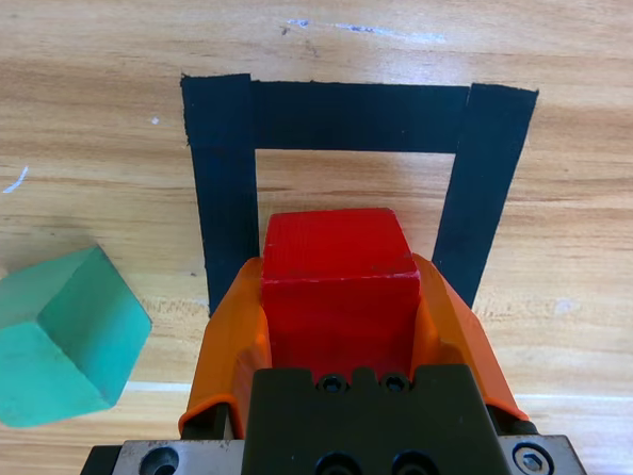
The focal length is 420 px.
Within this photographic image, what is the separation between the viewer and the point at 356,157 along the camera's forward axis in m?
0.13

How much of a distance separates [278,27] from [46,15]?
0.204 ft

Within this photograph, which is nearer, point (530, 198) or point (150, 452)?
point (150, 452)

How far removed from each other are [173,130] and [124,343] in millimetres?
76

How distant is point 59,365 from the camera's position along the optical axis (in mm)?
121

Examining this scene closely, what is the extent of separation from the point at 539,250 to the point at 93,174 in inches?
6.07

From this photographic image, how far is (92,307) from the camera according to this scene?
0.444ft

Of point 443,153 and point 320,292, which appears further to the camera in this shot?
point 443,153

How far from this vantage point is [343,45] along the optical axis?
4.54 inches

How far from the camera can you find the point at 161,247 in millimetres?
148

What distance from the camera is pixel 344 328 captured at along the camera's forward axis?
0.11 metres

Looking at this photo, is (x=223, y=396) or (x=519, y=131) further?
(x=519, y=131)

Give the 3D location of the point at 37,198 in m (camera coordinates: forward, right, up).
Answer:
(0.138, -0.094, 0.013)

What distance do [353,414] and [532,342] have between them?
0.13 meters

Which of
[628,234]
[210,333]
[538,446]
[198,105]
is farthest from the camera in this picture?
[628,234]

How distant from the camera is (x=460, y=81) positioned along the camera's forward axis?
0.394 ft

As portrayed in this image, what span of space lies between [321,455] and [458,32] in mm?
109

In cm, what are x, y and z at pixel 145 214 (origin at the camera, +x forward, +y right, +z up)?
(14.1, -5.8, 0.8)

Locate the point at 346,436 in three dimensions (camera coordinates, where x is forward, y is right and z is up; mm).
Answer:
(67, 5, -32)

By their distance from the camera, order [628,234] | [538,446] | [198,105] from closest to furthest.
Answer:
1. [538,446]
2. [198,105]
3. [628,234]

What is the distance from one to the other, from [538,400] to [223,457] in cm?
17.0

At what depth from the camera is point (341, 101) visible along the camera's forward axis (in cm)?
12.3

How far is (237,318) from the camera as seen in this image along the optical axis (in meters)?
0.10
